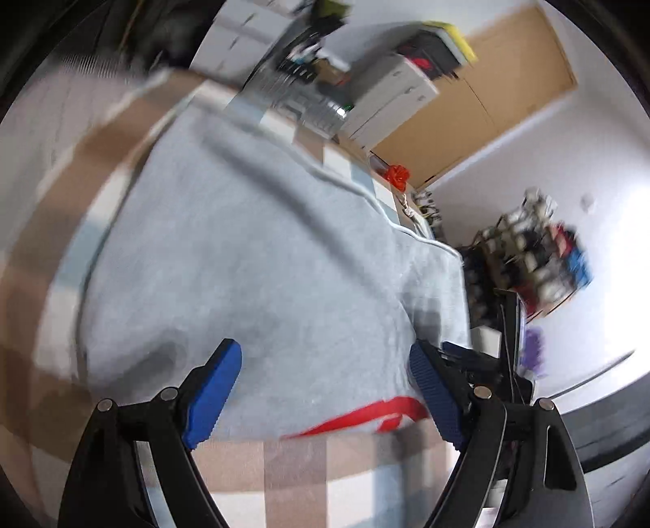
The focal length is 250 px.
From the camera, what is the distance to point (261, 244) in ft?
0.75

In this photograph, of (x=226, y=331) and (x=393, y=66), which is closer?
(x=226, y=331)

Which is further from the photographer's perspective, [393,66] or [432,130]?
[432,130]

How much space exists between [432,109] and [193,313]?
6.596 ft

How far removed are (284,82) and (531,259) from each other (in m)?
1.49

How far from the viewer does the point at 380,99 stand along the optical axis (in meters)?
1.03

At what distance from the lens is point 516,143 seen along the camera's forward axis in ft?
4.56

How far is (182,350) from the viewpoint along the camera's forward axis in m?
0.15

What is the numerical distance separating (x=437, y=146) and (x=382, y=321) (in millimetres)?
2030

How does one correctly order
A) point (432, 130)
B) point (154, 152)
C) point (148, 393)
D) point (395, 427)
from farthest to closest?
1. point (432, 130)
2. point (395, 427)
3. point (154, 152)
4. point (148, 393)

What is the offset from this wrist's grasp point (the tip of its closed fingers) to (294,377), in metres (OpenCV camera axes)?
(-0.025, 0.052, 0.071)

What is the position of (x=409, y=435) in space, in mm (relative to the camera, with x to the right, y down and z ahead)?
(111, 206, 264)

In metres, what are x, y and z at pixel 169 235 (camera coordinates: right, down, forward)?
(-0.122, -0.032, 0.169)

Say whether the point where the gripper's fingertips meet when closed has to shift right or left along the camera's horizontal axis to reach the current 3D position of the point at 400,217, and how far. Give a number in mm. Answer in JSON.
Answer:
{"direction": "right", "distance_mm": 164}

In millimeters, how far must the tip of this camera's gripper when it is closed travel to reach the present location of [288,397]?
94

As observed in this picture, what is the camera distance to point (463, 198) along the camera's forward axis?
5.803 feet

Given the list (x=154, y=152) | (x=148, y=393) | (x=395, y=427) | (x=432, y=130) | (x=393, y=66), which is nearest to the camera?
(x=148, y=393)

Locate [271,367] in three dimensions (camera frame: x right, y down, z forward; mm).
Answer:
(-43, 75, 193)

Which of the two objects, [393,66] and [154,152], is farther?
[393,66]

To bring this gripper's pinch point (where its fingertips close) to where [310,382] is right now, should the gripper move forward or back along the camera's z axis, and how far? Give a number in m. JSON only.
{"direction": "forward", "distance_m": 0.078}

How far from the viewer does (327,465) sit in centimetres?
18.3

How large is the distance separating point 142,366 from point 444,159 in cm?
233.1

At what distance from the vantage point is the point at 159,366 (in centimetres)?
13.3

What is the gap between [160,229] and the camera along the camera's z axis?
165 mm

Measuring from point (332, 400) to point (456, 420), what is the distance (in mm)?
166

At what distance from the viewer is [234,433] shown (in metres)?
0.15

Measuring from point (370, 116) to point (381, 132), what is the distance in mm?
127
